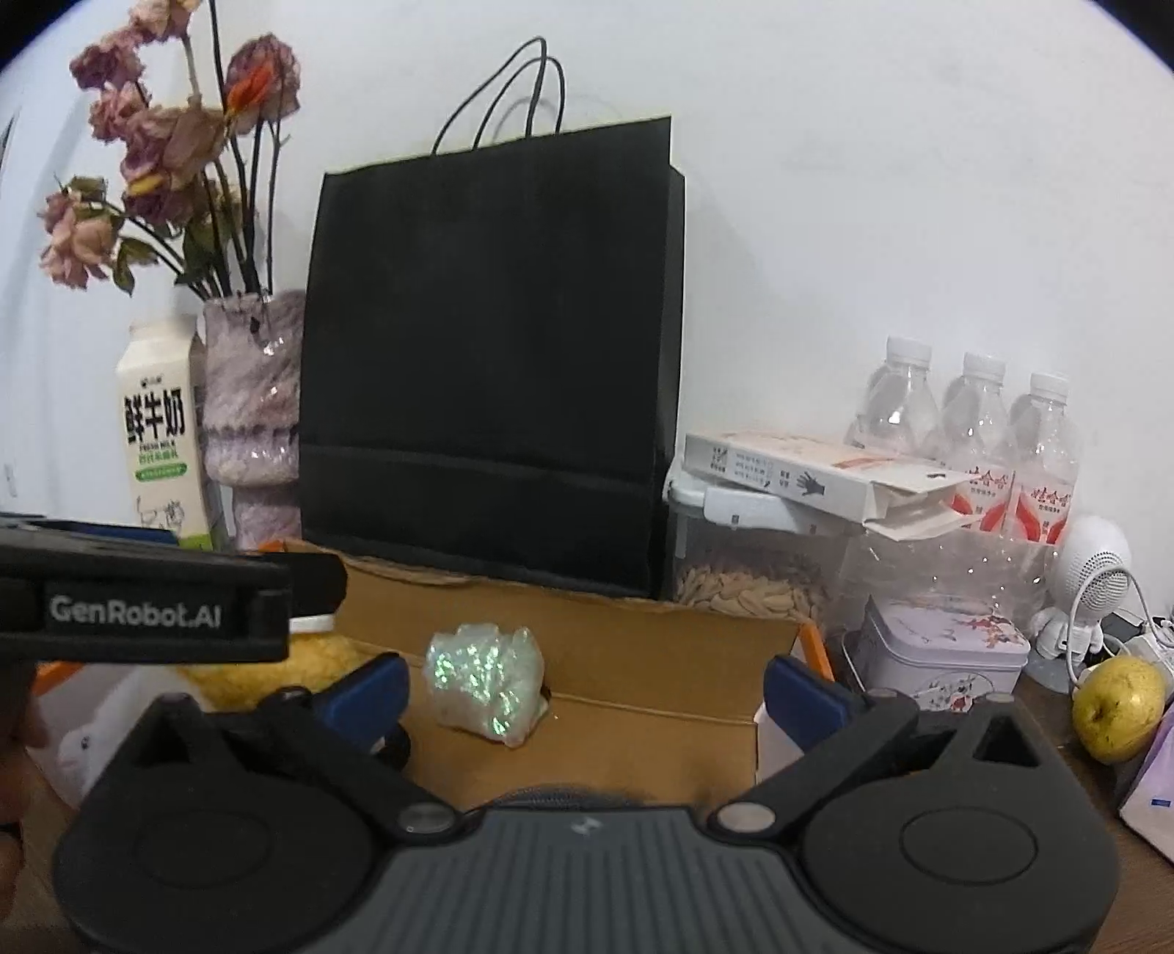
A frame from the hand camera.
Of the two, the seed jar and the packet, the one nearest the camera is the packet.
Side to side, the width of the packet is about 6.0 cm.
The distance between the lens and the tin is 24.9 cm.
